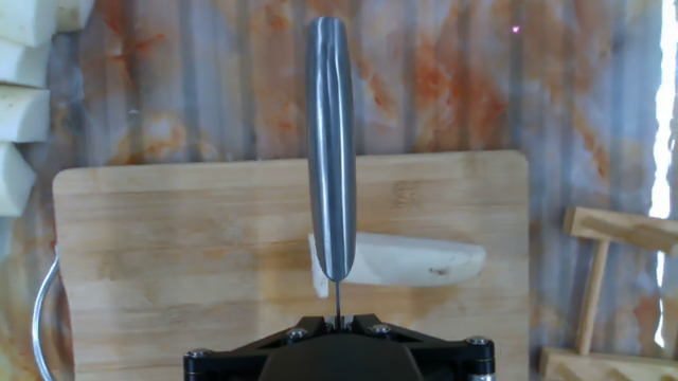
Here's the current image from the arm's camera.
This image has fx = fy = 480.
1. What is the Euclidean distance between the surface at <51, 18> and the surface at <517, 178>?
332 mm
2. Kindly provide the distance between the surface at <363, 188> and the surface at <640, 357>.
269 mm
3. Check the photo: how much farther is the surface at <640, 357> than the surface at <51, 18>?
88 mm
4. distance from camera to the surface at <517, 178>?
352 mm
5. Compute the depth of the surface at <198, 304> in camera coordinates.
344 mm
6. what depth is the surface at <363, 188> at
345 mm
